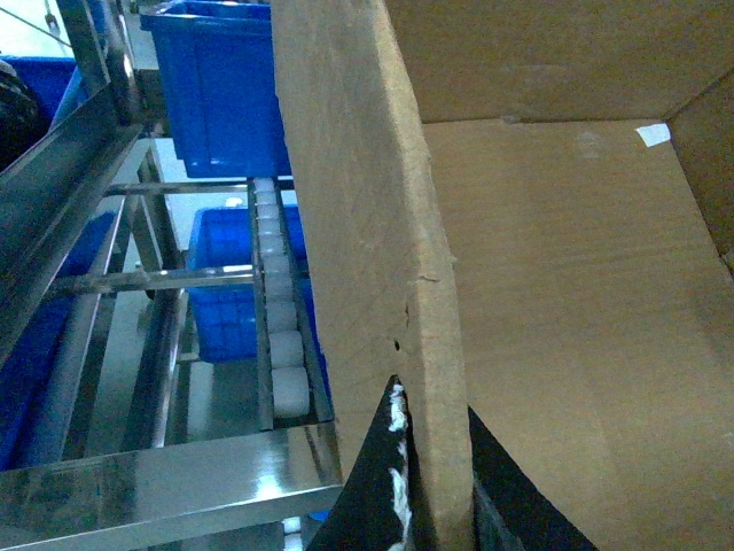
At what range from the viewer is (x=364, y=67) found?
0.09m

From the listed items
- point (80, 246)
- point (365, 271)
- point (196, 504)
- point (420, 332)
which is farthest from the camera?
point (80, 246)

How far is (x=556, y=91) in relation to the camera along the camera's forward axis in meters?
0.31

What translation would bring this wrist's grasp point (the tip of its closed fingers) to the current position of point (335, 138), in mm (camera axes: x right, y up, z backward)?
(-19, 62, -22)

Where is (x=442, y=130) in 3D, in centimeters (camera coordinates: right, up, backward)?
(4.5, 10.7, -31.5)

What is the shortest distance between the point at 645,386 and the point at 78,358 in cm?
59.6

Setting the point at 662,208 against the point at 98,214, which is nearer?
the point at 662,208

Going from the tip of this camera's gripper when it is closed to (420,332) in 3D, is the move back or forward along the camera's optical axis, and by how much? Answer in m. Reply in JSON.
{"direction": "back", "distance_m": 0.026}

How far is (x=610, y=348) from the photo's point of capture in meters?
0.29

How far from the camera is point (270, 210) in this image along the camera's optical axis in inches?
19.68

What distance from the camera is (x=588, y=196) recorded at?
1.073ft

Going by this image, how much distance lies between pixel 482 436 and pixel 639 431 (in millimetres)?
255

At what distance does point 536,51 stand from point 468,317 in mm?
165

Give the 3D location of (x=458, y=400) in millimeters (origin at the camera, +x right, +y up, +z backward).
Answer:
(13, -18, -73)

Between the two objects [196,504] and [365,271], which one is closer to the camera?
[365,271]

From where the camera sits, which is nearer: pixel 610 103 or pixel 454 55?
pixel 454 55

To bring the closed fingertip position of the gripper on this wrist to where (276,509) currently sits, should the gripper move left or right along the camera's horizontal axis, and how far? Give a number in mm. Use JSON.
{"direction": "left", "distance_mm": 61}

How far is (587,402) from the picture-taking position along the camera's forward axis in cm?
27.2

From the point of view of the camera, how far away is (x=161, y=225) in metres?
1.04

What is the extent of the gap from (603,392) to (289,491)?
7.58 inches

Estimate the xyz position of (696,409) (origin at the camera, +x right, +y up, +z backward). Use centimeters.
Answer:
(20.3, -7.8, -28.8)

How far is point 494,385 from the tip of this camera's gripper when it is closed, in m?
0.18

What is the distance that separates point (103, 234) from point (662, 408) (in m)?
0.59

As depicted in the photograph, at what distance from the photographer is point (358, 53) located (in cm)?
9.4

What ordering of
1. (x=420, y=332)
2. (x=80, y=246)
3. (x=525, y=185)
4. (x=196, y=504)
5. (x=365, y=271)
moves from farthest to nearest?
(x=80, y=246) > (x=525, y=185) > (x=196, y=504) > (x=365, y=271) > (x=420, y=332)

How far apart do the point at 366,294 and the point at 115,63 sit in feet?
2.77

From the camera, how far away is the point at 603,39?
274 millimetres
